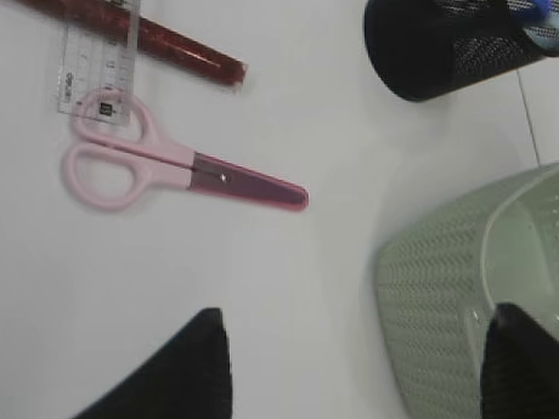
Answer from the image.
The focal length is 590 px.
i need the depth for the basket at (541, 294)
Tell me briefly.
Around 18.0 inches.
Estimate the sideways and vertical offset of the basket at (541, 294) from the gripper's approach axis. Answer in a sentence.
It's 5.8 inches to the right and 7.2 inches down in the gripper's frame.
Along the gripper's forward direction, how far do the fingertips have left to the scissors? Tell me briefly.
Approx. 6.3 inches.
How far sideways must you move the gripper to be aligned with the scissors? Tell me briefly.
3.2 inches to the left, approximately.
